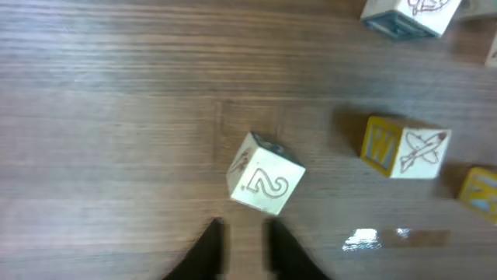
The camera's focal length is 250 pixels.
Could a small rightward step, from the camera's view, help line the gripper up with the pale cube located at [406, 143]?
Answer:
yes
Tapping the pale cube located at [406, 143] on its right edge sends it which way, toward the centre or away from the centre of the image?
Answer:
toward the centre
